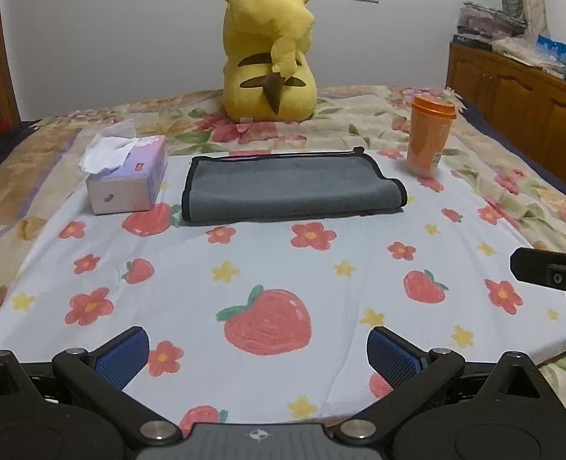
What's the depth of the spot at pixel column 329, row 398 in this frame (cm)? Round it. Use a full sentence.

The camera is separated from the spot at pixel column 329, row 398 by 23cm.

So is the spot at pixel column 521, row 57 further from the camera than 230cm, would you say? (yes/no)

No.

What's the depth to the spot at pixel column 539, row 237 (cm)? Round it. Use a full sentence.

The spot at pixel column 539, row 237 sits 45cm from the camera.

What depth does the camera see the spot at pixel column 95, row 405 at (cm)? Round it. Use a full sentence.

Seen from the camera, the spot at pixel column 95, row 405 lies at a depth of 6cm.

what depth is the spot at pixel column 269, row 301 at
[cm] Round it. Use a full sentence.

The spot at pixel column 269, row 301 lies at roughly 31cm from the camera.

